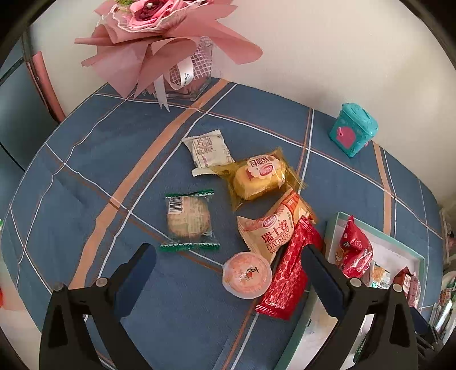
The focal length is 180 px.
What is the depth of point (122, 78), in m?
0.19
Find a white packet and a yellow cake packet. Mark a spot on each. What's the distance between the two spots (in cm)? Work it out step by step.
White packet: at (209, 151), depth ≈ 24.1 cm
Yellow cake packet: at (259, 178), depth ≈ 20.3 cm
Difference across the image ≈ 7.5 cm
Depth difference = 24.1 - 20.3 = 3.8 cm
Straight-line distance = √(difference across the image² + depth difference²) = √(7.5² + 3.8²) = 8.4 cm
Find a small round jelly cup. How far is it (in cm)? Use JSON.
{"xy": [247, 275], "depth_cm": 15.5}
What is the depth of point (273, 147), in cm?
26.9
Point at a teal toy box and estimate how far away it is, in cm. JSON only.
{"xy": [353, 129], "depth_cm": 24.3}
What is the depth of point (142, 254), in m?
0.08
